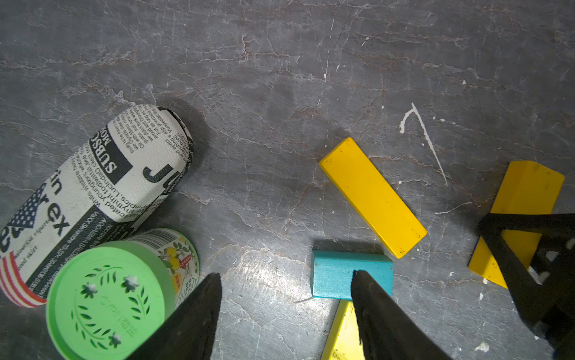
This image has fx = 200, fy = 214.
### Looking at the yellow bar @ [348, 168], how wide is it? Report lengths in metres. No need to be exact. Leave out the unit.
0.03

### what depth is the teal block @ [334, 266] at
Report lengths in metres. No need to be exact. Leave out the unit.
0.15

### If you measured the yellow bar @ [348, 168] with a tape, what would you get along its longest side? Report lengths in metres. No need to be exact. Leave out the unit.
0.09

